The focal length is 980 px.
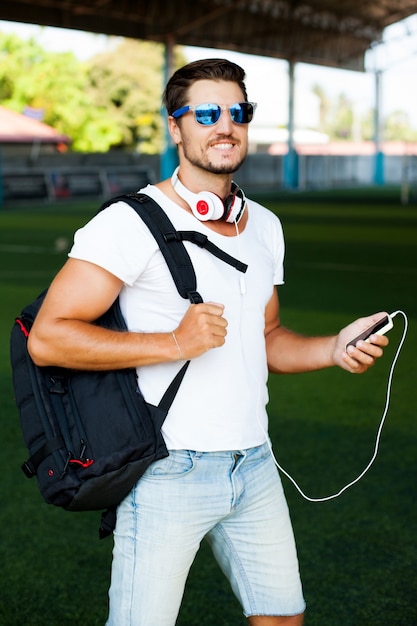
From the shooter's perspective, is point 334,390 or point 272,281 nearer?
point 272,281

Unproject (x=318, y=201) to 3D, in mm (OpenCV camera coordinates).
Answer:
(3787, -3839, 33844)

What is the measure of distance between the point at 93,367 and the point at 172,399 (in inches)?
8.7

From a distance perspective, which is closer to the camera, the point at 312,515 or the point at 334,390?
the point at 312,515

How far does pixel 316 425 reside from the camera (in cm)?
618

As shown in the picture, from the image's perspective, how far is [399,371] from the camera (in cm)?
759

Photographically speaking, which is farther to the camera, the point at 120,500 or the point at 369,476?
the point at 369,476

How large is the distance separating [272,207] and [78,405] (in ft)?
89.6

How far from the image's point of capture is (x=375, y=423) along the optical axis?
20.5 ft

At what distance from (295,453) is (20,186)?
1044 inches

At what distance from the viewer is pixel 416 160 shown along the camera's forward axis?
50750mm

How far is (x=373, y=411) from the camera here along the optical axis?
6.52 meters

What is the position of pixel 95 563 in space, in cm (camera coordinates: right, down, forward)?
(-49, 108, 424)

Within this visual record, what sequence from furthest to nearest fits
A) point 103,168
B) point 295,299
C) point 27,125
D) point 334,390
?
point 27,125 → point 103,168 → point 295,299 → point 334,390

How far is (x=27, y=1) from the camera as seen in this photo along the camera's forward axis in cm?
3073

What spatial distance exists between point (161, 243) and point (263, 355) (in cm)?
48

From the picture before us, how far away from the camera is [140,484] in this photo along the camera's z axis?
8.44 feet

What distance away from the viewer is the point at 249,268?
2707 millimetres

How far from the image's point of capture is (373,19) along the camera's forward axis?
47.6m

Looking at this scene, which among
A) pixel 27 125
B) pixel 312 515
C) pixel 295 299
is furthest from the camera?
pixel 27 125

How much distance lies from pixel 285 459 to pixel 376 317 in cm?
294

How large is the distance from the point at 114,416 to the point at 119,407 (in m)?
0.03

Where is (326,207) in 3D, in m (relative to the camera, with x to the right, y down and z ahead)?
(3.59, -3.21, 29.89)
